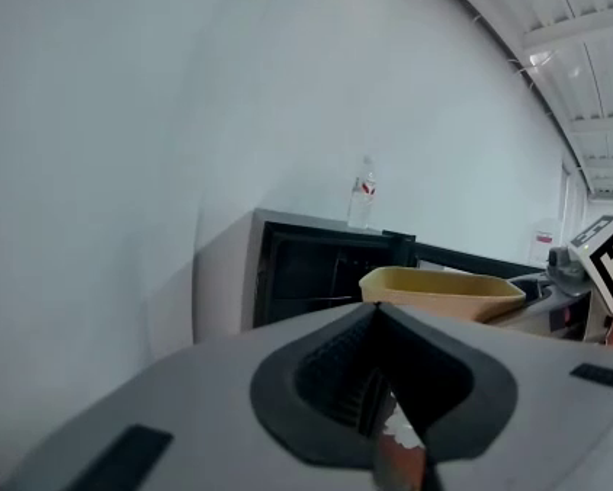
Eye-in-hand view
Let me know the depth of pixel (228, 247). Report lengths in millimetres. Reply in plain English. The range from the camera to pixel (228, 247) is 795 millimetres.
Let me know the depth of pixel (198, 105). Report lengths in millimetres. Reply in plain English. The range from the camera to pixel (198, 105) is 617 millimetres.
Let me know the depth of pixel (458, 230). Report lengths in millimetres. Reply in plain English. The range from the camera to pixel (458, 230) is 1133 millimetres.
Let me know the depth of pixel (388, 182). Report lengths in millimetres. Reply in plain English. The range from the camera to pixel (388, 182) is 904 millimetres.
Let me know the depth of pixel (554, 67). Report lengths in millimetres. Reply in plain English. The range from the camera to pixel (554, 67) is 749 millimetres.
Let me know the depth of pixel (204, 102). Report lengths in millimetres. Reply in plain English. The range from the camera to pixel (204, 102) is 619 millimetres.
